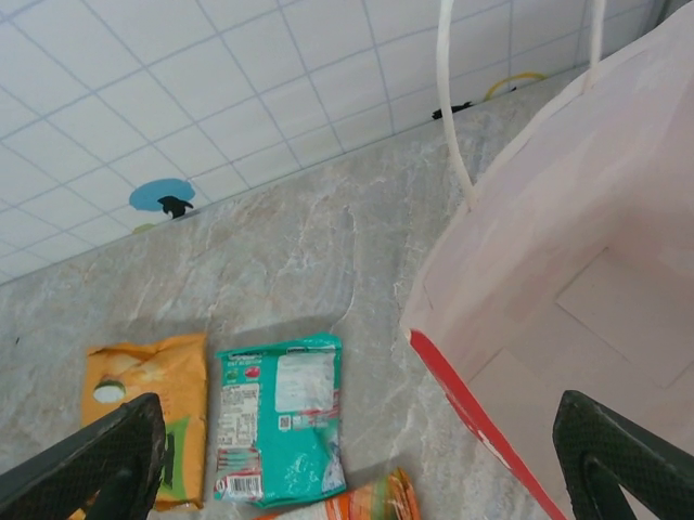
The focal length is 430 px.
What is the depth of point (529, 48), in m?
0.473
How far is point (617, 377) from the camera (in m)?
0.355
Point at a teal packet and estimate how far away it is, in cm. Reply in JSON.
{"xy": [278, 441], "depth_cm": 39.1}
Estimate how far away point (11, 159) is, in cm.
46.4
